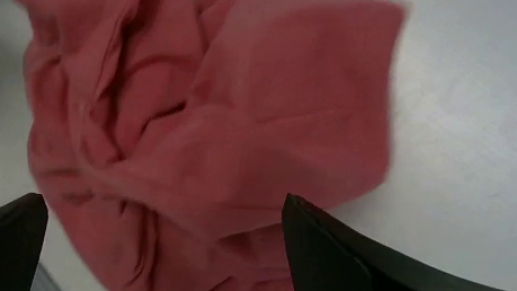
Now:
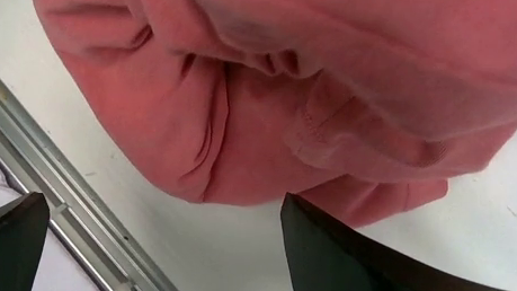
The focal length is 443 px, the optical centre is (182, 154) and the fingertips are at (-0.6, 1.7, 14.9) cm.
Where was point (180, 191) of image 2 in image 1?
out of view
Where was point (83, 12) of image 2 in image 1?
[58, 175]
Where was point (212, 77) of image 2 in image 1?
[140, 215]
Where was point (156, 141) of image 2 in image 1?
[108, 260]
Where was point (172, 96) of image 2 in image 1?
[115, 228]
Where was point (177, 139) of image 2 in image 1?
[121, 258]
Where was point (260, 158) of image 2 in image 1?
[181, 269]
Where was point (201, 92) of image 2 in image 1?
[133, 225]
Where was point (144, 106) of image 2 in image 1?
[100, 235]
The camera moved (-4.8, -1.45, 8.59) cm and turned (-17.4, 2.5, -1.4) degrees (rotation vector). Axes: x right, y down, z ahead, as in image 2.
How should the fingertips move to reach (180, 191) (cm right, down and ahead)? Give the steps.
Same point in image 1: out of view, so can't triangulate
Estimated depth ≈ 21.0 cm
Right of the camera = (x - centre x) × depth / focal length = (180 - 182) × 21.0 / 443 = -0.1 cm
Down from the camera = (y - centre y) × depth / focal length = (191 - 154) × 21.0 / 443 = 1.8 cm
From the fingertips = (right, down, depth) - fingertips = (-0.1, 1.8, 21.0) - (-0.6, 1.7, 14.9) = (0.5, 0.1, 6.1) cm
Between the fingers? no
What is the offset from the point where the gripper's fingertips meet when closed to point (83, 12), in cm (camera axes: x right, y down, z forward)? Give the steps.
Same point in image 1: (58, 175)
Lens distortion: small
With the camera's turn undone = (58, 175) rotated by (17.4, -2.5, 1.4) degrees = (33, 34)
Shift in x = 33 - 83 = -50 px
Pixels from centre = 33 - 182 = -149 px
Depth = (focal length × move right - pixels from centre × move ahead) / shift = (443 × (-4.8) - (-149) × 8.59) / (-50) = (-2126.4 - (-1279.91)) / (-50) = -846.49 / (-50) = 16.9 cm
Right of the camera = (x - centre x) × depth / focal length = (83 - 182) × 16.9 / 443 = -3.8 cm
Down from the camera = (y - centre y) × depth / focal length = (12 - 154) × 16.9 / 443 = -5.4 cm
From the fingertips = (right, down, depth) - fingertips = (-3.8, -5.4, 16.9) - (-0.6, 1.7, 14.9) = (-3.2, -7.1, 2.0) cm
Between the fingers? no
